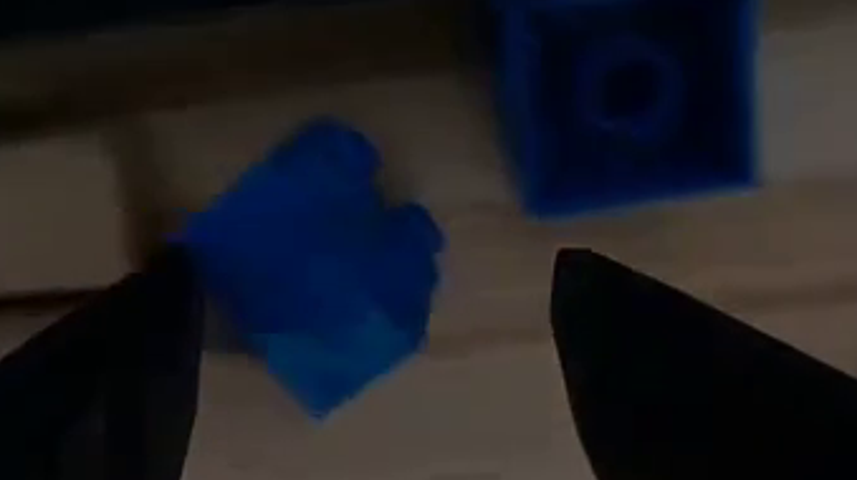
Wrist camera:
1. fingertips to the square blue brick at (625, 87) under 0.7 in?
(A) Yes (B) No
(B)
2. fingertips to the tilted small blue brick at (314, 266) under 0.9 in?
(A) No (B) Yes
(B)
